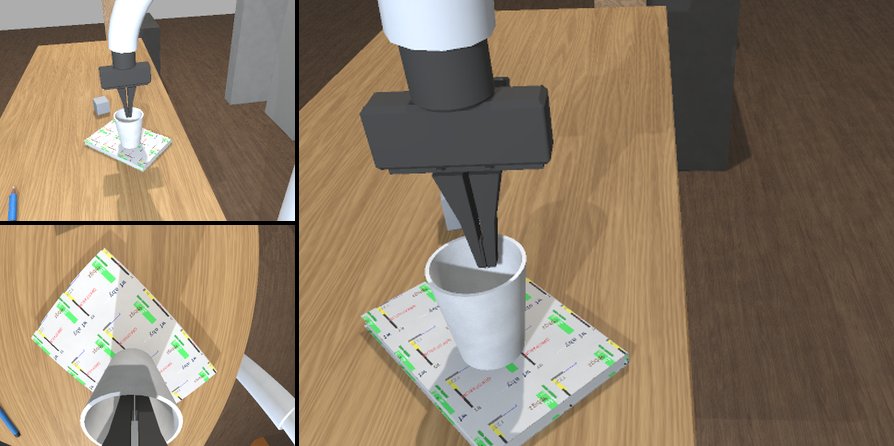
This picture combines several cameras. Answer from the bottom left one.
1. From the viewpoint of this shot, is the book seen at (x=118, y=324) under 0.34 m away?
Yes.
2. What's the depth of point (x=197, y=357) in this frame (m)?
0.188 m.
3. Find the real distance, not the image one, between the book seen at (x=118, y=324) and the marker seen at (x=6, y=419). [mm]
321 mm.
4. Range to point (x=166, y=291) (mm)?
172 mm.
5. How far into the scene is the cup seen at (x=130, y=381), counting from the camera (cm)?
10.3 cm.
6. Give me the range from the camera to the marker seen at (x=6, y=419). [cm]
21.2 cm.
